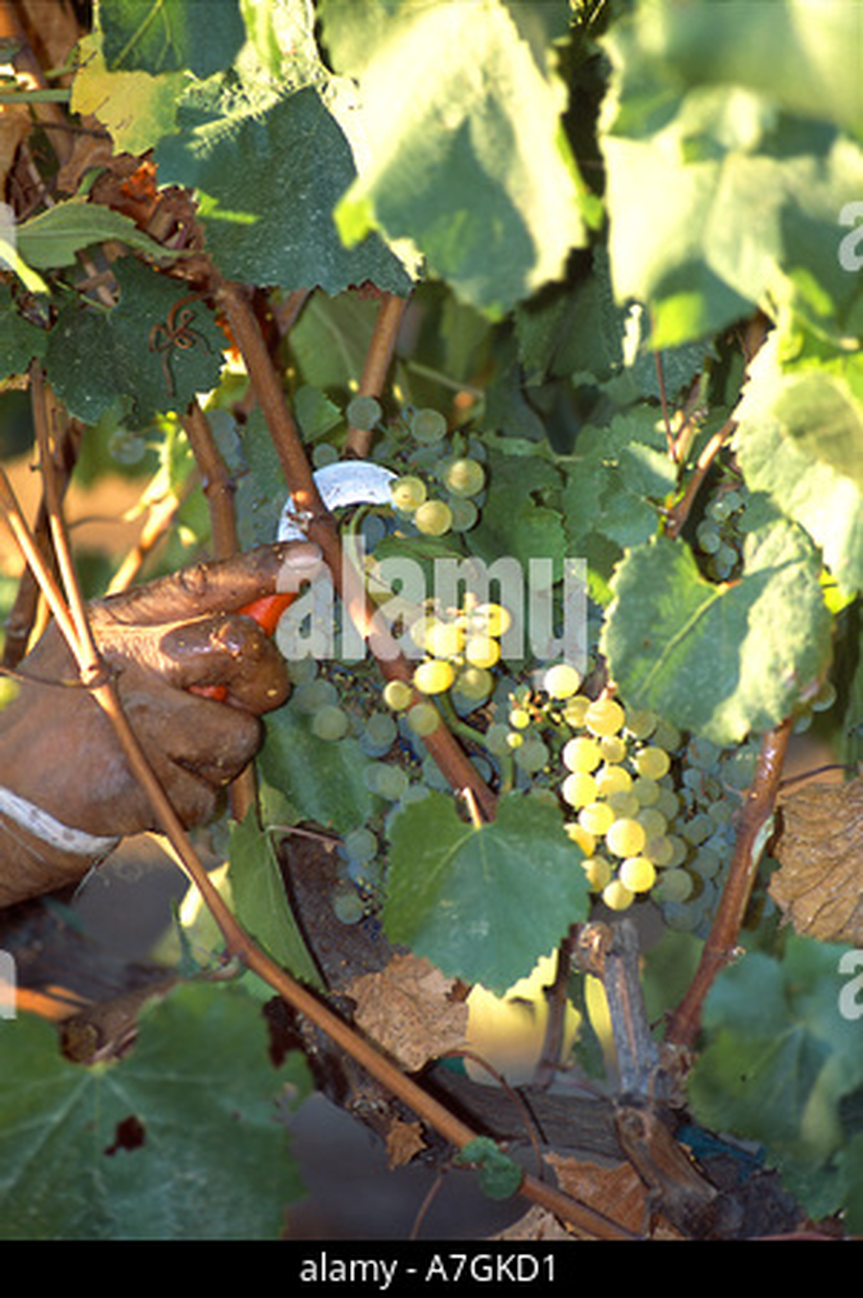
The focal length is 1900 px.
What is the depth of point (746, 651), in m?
0.74
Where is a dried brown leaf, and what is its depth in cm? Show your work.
Position in the image: (611, 1195)
Opposite edges: (548, 1155), (683, 1236)
Apparent size = √((683 - 548)² + (1236 - 1155)²) = 157 px
Actual size ≈ 7.0 cm
Distance = focal length · actual size / apparent size = 1900 · 7.0 / 157 = 84.7 cm
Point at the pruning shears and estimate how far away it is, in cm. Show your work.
Position in the image: (291, 528)
Opposite edges: (202, 695), (366, 461)
Apparent size = √((366 - 202)² + (695 - 461)²) = 286 px
Actual size ≈ 12.8 cm
Distance = focal length · actual size / apparent size = 1900 · 12.8 / 286 = 85.0 cm
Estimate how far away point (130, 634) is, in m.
0.83
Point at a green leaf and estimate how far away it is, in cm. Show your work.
Position in the image: (274, 194)
Opposite edges: (191, 107), (392, 292)
Apparent size = √((392 - 191)² + (292 - 107)²) = 273 px
Actual size ≈ 11.3 cm
Distance = focal length · actual size / apparent size = 1900 · 11.3 / 273 = 78.6 cm
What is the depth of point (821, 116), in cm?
63.5
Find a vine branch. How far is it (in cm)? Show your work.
Position in the image: (329, 539)
Opposite edges: (220, 292), (484, 815)
Apparent size = √((484 - 220)² + (815 - 292)²) = 586 px
Actual size ≈ 26.1 cm
Distance = focal length · actual size / apparent size = 1900 · 26.1 / 586 = 84.6 cm
